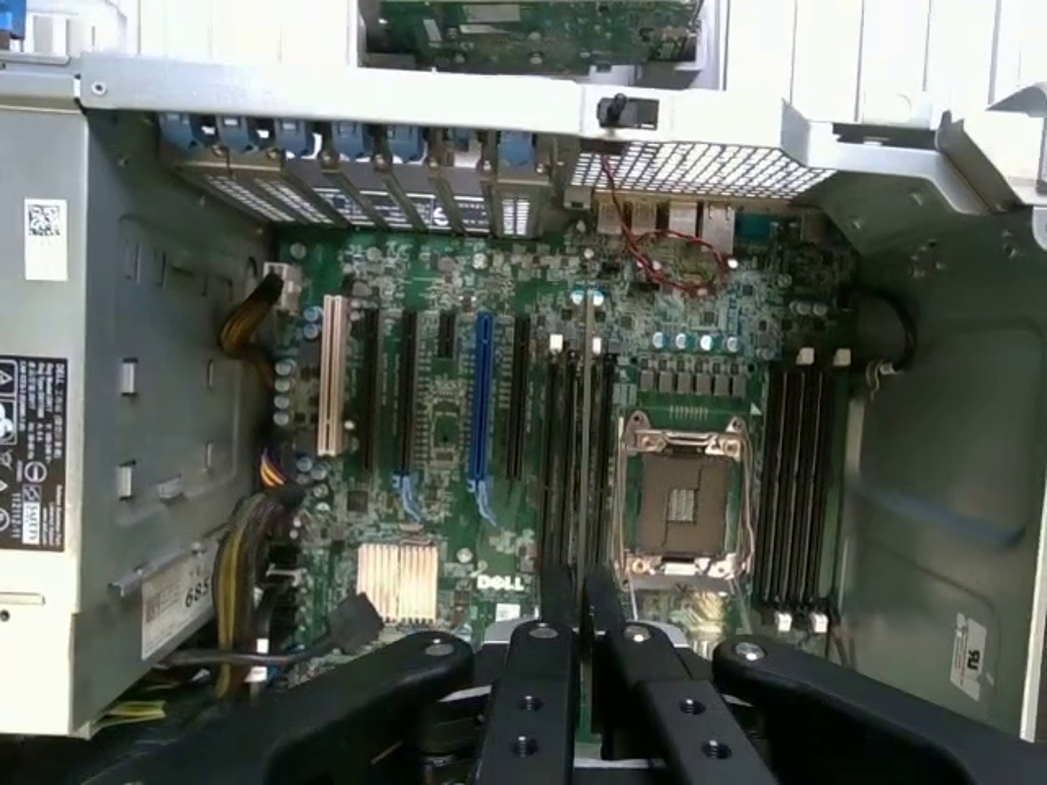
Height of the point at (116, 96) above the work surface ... 0.16 m
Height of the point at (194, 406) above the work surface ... 0.07 m
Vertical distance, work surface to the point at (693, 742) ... 0.29 m
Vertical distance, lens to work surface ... 0.37 m
